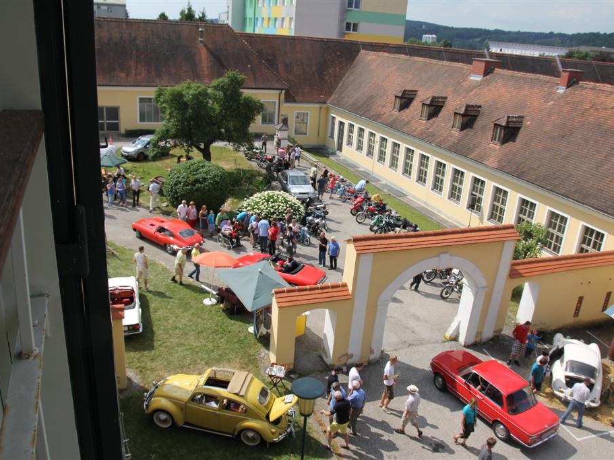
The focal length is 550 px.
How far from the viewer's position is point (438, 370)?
1428 centimetres

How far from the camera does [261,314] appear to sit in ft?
51.7

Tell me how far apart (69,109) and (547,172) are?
22329mm

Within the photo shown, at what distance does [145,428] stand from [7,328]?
417 inches

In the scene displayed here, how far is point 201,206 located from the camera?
922 inches

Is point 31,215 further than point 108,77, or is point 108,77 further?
point 108,77

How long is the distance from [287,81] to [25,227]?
38.3m

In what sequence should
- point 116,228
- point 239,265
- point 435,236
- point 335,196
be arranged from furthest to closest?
point 335,196, point 116,228, point 239,265, point 435,236

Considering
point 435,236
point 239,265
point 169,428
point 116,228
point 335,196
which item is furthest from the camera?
point 335,196

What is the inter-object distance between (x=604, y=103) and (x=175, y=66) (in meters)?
25.5

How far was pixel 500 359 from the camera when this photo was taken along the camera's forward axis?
16.0 metres

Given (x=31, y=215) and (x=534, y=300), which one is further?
(x=534, y=300)

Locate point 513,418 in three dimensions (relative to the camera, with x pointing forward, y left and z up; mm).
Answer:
(12581, -4795, -4373)

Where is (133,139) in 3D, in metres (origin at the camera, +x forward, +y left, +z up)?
(35.38, 11.17, 5.87)

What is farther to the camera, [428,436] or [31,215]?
[428,436]

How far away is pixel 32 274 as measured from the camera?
2.73 metres

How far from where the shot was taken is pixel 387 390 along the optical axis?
13.3 m

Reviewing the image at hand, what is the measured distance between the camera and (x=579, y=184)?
20.7 meters

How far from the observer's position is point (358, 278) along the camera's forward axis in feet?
46.8

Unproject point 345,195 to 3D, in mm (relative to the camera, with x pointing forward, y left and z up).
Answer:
(28521, -2011, 1797)

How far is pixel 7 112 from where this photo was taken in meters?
2.39

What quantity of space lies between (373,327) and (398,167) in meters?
17.5

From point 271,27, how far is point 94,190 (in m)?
77.5
